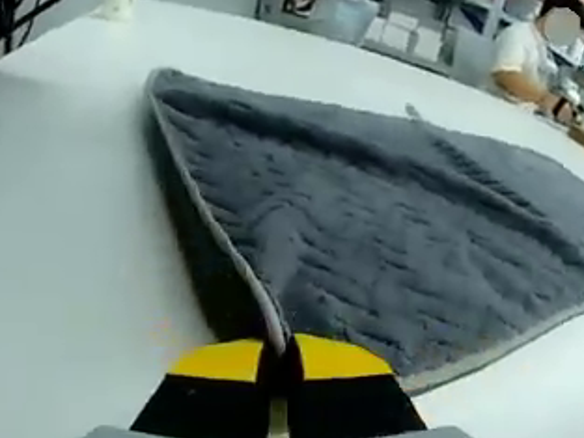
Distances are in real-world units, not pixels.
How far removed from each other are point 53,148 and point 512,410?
0.284 m

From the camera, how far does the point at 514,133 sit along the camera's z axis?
0.755 meters

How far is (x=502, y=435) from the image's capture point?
133mm

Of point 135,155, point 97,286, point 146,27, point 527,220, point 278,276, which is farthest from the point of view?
point 146,27

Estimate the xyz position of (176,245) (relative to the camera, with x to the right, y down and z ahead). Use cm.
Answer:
(-5.3, 1.3, 17.7)

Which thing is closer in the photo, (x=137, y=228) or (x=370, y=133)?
(x=137, y=228)

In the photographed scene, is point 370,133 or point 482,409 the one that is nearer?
point 482,409

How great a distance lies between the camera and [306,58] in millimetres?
708

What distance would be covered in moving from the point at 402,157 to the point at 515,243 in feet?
0.381

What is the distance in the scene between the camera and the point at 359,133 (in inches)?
14.43

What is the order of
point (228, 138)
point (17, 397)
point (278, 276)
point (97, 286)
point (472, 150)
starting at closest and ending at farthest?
point (17, 397), point (97, 286), point (278, 276), point (228, 138), point (472, 150)

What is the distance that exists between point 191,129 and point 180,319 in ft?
0.510

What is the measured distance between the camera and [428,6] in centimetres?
277.3

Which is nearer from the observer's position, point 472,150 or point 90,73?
point 90,73

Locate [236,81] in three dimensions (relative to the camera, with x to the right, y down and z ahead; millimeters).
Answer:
(-64, -156, 427)

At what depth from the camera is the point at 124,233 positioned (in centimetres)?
17.1

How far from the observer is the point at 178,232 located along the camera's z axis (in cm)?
18.6

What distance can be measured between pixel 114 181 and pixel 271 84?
0.304m

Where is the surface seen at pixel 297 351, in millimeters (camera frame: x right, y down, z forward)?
(2, 36, 103)

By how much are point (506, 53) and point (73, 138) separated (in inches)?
72.54

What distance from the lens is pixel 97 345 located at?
0.121 metres

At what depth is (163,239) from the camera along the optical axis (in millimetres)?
178

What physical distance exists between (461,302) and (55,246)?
196mm
